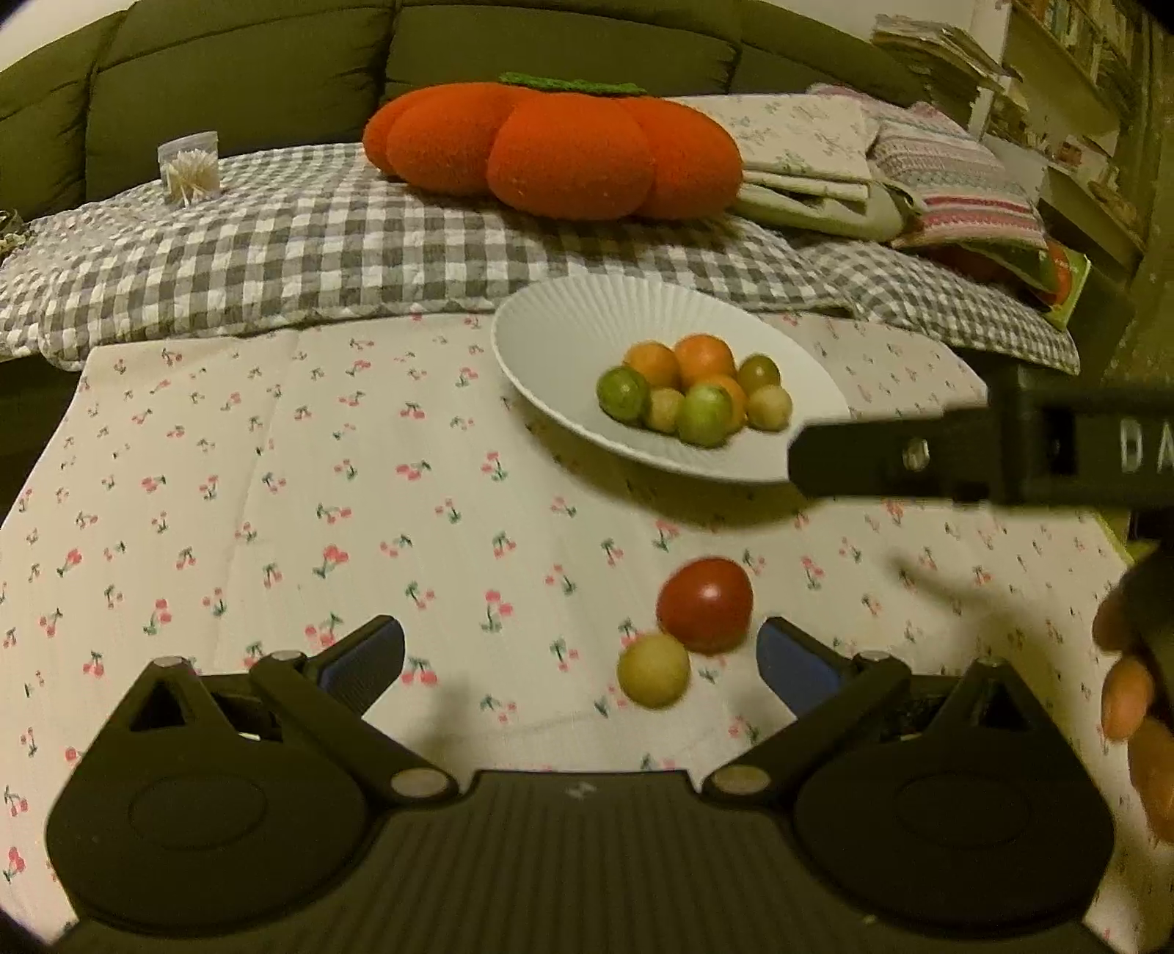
Q: How wide is the green fruit at [621, 389], so I know how far to open the claw? A rough figure will do.
A: Approx. 3 cm
Q: How wide is the pale round fruit at [654, 667], so I know how far to open the claw? A rough figure will do.
A: Approx. 3 cm
Q: Pick the farther one: the pale round fruit at [654, 667] or the orange pumpkin cushion at [580, 157].
A: The orange pumpkin cushion
Q: In three-dimensional space, how far apart are the white plate at [560, 332] and the orange pumpkin cushion at [580, 157]? A rough figure will do.
A: Approx. 15 cm
Q: Need the closer of the white plate at [560, 332] and the green fruit at [621, 389] to the camera.
A: The green fruit
